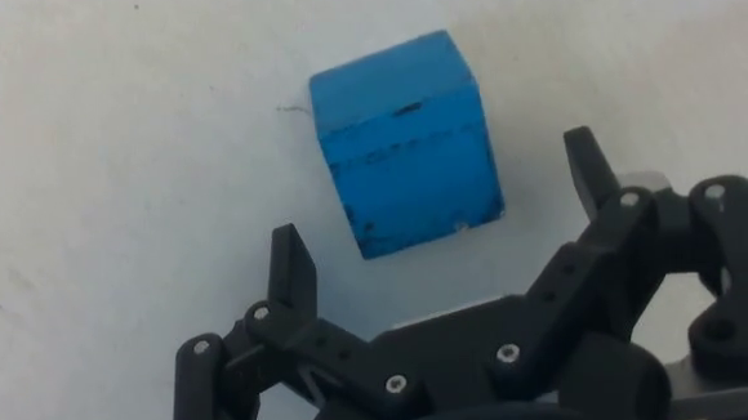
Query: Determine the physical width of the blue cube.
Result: Maybe 1.9 in.
